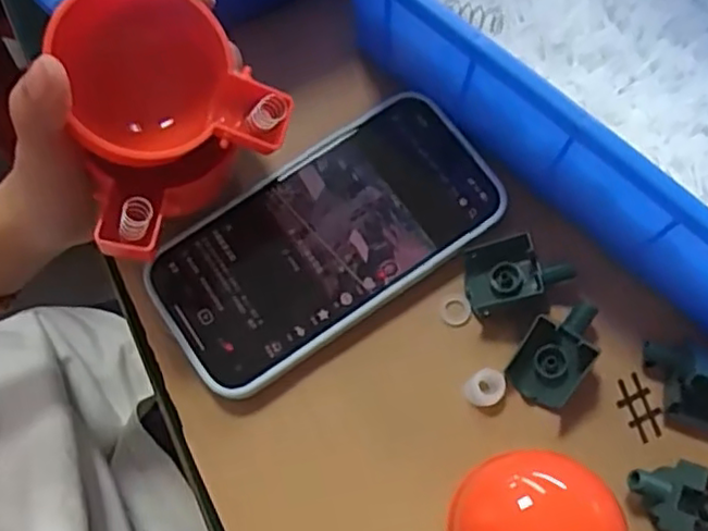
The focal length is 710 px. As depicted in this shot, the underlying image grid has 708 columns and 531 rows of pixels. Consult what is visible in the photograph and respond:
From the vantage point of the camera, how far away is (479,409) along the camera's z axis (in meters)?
0.29

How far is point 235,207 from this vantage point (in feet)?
1.01

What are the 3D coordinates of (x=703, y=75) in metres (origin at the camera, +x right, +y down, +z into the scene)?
(0.151, -0.082, 0.311)

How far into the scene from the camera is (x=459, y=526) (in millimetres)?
269

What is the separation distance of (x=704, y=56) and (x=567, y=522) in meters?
0.21

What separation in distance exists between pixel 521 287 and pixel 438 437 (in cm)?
7.1

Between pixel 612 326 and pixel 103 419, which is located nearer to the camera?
pixel 612 326

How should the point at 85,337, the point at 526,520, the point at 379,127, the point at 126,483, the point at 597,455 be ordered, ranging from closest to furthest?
1. the point at 526,520
2. the point at 597,455
3. the point at 379,127
4. the point at 126,483
5. the point at 85,337

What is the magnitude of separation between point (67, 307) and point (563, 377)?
389 millimetres

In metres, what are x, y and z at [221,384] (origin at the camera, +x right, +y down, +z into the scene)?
(-0.053, 0.048, 0.285)

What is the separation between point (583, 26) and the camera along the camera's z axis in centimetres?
30.9

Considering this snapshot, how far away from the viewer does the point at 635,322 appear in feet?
0.99

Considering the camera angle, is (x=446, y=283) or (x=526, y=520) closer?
(x=526, y=520)

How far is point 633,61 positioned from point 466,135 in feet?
0.25

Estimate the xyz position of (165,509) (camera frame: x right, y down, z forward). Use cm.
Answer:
(-11.2, 14.5, 42.1)

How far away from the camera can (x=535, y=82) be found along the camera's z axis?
0.25 metres

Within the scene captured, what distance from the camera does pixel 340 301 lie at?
29.8 centimetres

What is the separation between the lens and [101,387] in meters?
0.47

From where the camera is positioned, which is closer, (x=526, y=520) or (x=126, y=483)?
(x=526, y=520)

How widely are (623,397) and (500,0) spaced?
0.18m

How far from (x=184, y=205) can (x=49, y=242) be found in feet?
0.23

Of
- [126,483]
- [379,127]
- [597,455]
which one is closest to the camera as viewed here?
[597,455]

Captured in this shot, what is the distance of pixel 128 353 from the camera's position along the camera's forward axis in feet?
1.59
